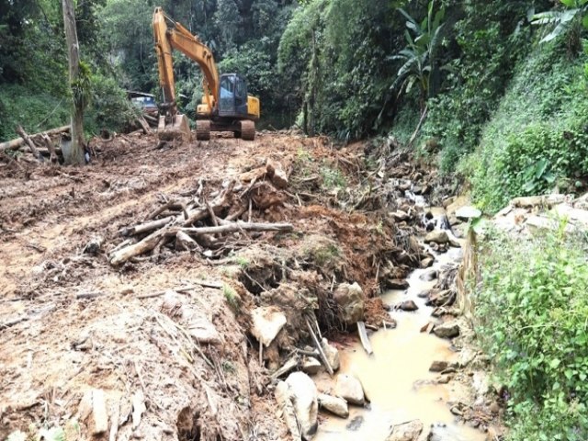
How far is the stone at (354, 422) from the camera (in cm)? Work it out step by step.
Edges: (361, 415), (350, 430)
True size ≈ 19.2 cm
Apparent size = √((361 - 350)² + (430 - 415)²) = 19 px
Focal length ≈ 450 px
Distance from the camera = focal length · true size / apparent size = 450 · 19.2 / 19 = 454.7 cm
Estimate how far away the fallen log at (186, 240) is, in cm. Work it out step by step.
Edges: (175, 236), (199, 248)
True size ≈ 34.9 cm
Apparent size = √((199 - 175)² + (248 - 236)²) = 27 px
Distance from the camera = focal length · true size / apparent size = 450 · 34.9 / 27 = 581.7 cm
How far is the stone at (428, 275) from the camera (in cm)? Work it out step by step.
Edges: (419, 278), (438, 271)
True size ≈ 35.5 cm
Apparent size = √((438 - 419)² + (278 - 271)²) = 20 px
Distance from the camera = focal length · true size / apparent size = 450 · 35.5 / 20 = 798.8 cm
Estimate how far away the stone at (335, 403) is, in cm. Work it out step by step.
Edges: (317, 398), (348, 410)
True size ≈ 34.5 cm
Apparent size = √((348 - 317)² + (410 - 398)²) = 33 px
Distance from the camera = focal length · true size / apparent size = 450 · 34.5 / 33 = 470.5 cm
